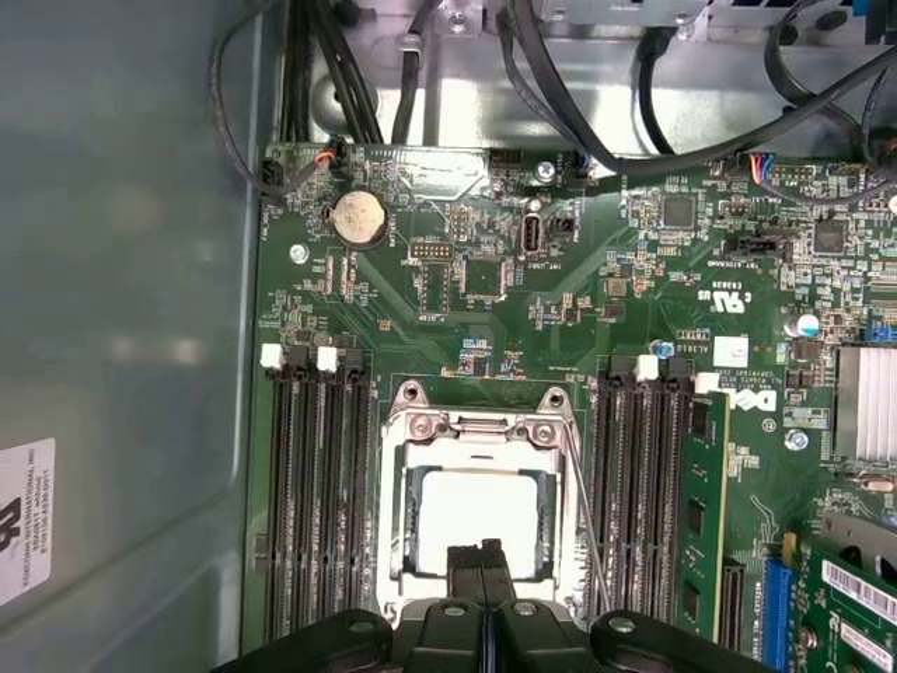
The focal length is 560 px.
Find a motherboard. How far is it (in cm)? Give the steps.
Pixel: (487, 323)
Edges: (254, 394), (886, 418)
Size in pixels = sqrt((886 - 254)^2 + (418 - 394)^2) = 632 px
Actual size: about 23.5 cm
Distance from the camera = focal length * actual size / size in pixels = 560 * 23.5 / 632 = 20.8 cm
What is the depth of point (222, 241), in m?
0.193
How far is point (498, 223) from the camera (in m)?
0.216
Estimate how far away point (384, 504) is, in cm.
21.3
